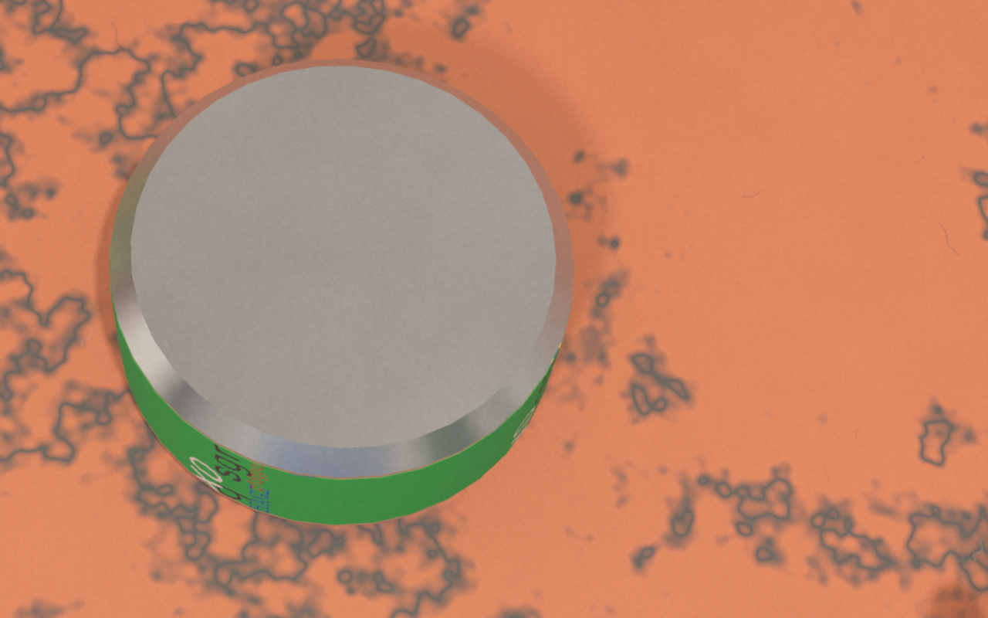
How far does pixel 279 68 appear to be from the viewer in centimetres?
37.5

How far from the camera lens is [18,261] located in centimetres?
38.8

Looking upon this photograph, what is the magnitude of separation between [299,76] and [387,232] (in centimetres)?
3.6

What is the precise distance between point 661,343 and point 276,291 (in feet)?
0.279

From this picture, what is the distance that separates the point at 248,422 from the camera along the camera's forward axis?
1.123 ft

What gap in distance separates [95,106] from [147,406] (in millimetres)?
74

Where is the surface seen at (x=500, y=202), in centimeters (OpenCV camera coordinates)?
(0.1, -2.0, 36.6)

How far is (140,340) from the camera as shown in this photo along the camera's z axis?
348 mm

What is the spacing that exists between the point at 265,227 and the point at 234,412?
0.119ft

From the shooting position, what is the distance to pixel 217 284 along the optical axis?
35.2 cm

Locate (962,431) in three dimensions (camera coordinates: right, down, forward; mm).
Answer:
(94, 24, 396)

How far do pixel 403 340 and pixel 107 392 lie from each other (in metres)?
0.065

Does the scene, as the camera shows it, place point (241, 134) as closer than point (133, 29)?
Yes

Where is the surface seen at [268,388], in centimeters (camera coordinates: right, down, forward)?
(-3.9, 1.4, 34.5)

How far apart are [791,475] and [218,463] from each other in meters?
0.113

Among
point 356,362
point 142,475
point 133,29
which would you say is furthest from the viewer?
point 133,29

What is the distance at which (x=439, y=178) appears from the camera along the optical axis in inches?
14.42

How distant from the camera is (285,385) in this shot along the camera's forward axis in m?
0.346

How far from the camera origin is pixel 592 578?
14.74 inches

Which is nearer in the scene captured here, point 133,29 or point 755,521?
point 755,521

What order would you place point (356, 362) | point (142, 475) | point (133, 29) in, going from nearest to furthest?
point (356, 362) → point (142, 475) → point (133, 29)

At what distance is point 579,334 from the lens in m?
0.395

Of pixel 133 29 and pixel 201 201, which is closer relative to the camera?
pixel 201 201
